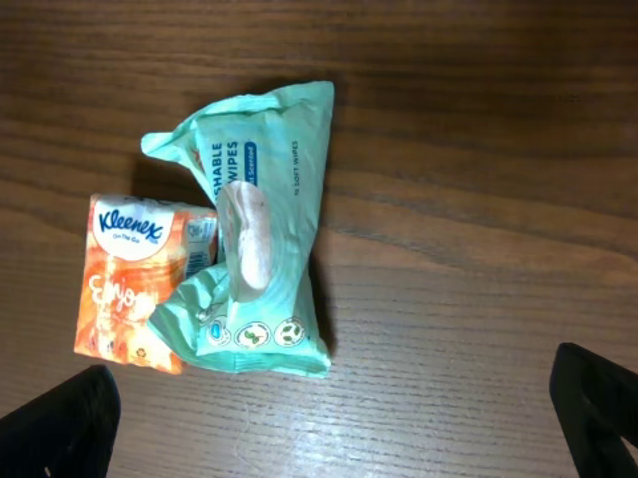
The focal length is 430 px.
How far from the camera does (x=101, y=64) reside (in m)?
0.216

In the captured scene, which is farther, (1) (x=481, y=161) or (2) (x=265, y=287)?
(1) (x=481, y=161)

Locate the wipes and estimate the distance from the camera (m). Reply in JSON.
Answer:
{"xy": [254, 239], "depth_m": 0.164}

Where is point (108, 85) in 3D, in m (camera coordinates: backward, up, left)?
(-0.216, 0.078, 0.106)

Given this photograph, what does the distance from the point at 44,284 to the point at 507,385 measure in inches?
9.32

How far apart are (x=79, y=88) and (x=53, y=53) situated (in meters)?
0.023

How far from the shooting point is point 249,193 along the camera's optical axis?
16.4cm

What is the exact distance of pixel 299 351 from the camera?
0.179 metres

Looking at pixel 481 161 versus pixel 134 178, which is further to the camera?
pixel 134 178

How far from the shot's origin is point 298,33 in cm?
19.8

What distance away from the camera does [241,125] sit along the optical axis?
171mm

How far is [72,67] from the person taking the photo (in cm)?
22.0

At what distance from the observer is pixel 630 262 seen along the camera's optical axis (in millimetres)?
178

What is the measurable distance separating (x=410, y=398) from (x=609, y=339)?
89 millimetres

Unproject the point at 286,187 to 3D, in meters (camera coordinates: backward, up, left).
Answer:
(-0.168, 0.020, 0.013)

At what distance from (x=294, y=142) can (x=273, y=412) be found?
0.129m

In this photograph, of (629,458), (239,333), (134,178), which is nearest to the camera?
(629,458)

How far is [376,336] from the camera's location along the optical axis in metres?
0.199
